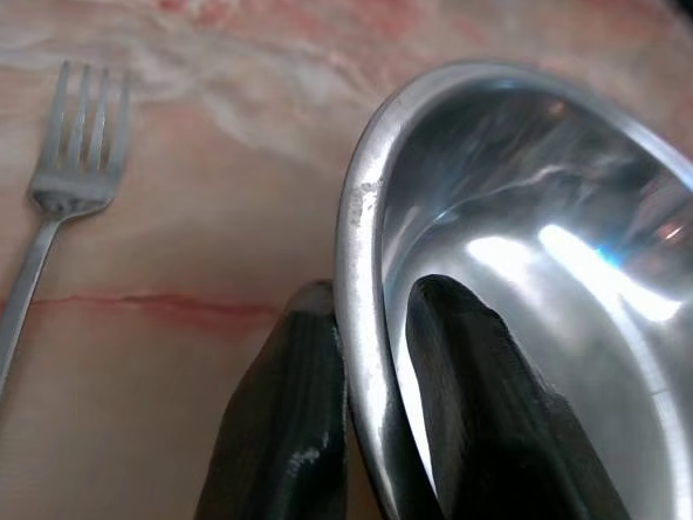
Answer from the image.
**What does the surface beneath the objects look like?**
It is a pinkish-beige surface with reddish and whitish markings.

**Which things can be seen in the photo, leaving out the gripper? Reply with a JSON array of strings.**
["fork", "metal bowl"]

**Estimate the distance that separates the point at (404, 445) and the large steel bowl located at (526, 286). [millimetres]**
~119 mm

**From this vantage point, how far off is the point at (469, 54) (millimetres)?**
~261 mm

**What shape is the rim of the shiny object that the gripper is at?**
Smoothly curved and rounded

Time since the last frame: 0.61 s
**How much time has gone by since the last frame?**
It has been 0.61 s since the last frame.

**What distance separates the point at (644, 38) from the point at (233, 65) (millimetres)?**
~332 mm

